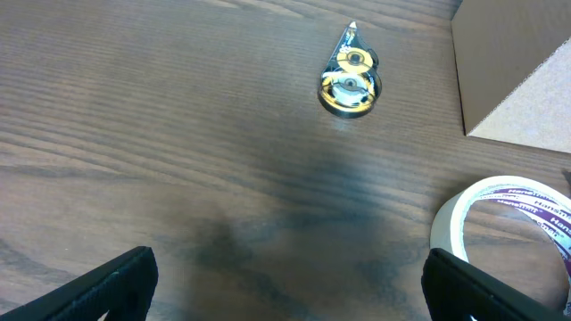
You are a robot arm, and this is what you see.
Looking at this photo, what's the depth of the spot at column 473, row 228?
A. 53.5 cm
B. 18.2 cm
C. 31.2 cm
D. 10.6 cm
B
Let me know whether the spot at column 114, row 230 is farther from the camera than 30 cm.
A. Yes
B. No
B
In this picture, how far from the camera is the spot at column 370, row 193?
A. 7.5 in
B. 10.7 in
A
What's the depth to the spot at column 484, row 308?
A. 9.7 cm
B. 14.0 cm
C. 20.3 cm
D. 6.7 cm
D
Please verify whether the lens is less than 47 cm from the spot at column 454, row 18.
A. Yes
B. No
A
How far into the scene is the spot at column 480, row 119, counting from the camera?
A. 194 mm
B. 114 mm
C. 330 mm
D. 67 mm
A
